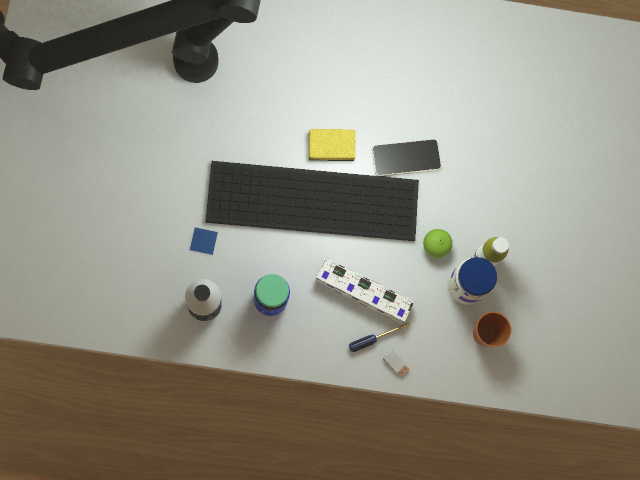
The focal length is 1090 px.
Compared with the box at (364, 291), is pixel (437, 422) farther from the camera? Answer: yep
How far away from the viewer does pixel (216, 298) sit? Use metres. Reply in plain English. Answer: 2.08 m or so.
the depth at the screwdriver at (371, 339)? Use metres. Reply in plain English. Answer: Looks like 2.20 m.
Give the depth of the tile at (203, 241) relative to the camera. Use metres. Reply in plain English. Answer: Approximately 2.23 m.
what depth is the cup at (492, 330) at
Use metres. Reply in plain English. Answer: Looks like 2.24 m.
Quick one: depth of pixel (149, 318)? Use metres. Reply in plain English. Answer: Maybe 2.19 m.
